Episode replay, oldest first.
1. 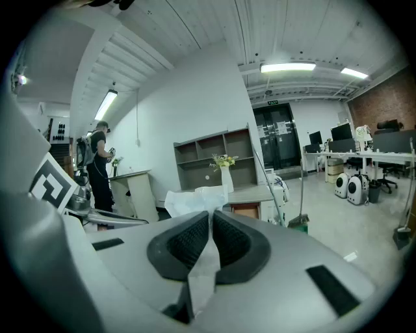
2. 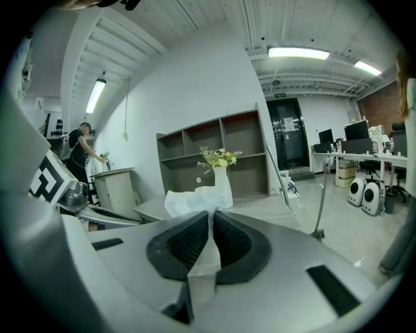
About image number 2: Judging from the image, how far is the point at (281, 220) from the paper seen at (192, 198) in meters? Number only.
0.42

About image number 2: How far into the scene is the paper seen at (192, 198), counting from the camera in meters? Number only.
0.11

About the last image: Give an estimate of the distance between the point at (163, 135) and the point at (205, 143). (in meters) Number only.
0.41

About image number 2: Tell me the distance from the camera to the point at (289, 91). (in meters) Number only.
2.04

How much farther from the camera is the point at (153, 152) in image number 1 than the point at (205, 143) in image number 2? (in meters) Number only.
0.70

